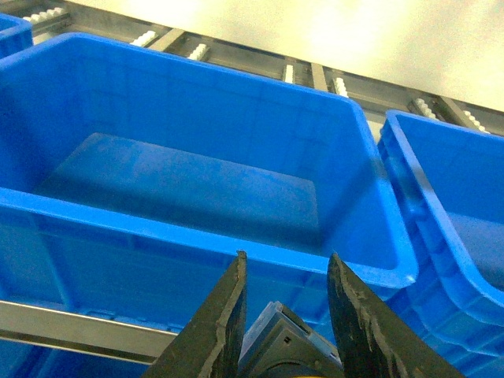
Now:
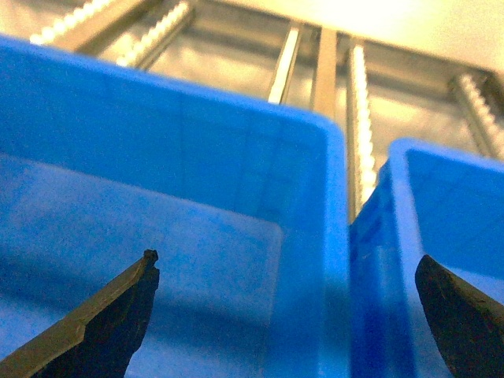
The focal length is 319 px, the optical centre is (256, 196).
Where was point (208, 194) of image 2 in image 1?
[265, 158]
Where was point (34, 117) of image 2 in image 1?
[154, 104]
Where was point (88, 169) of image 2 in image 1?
[178, 144]
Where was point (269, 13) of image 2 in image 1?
[270, 52]
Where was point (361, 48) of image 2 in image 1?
[341, 78]
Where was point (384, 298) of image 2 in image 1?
[397, 176]
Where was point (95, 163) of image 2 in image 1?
[186, 138]
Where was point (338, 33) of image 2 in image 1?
[323, 67]
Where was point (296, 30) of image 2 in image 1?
[291, 65]
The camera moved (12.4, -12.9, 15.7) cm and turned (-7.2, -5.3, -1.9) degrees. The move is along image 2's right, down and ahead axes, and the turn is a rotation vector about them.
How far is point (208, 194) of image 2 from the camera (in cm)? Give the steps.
Same point in image 1: (265, 158)
Lens distortion: small
With the camera's turn undone = (265, 158) rotated by (7.2, 5.3, 1.9) degrees = (297, 117)
Shift in x = 297 − 208 = 89 px
Pixels from centre = 297 − 256 = 41 px
Depth = (focal length × move right − pixels from centre × move ahead) / shift = (319 × 12.4 − 41 × 15.7) / 89 = (3955.6 − 643.7) / 89 = 3311.9 / 89 = 37.2 cm
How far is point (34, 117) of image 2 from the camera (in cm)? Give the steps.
Same point in image 1: (154, 104)
Lens distortion: small
With the camera's turn undone = (154, 104) rotated by (7.2, 5.3, 1.9) degrees = (186, 59)
Shift in x = 186 − 34 = 152 px
Pixels from centre = 186 − 256 = -70 px
Depth = (focal length × move right − pixels from centre × move ahead) / shift = (319 × 12.4 − (-70) × 15.7) / 152 = (3955.6 − (-1099)) / 152 = 5054.6 / 152 = 33.3 cm
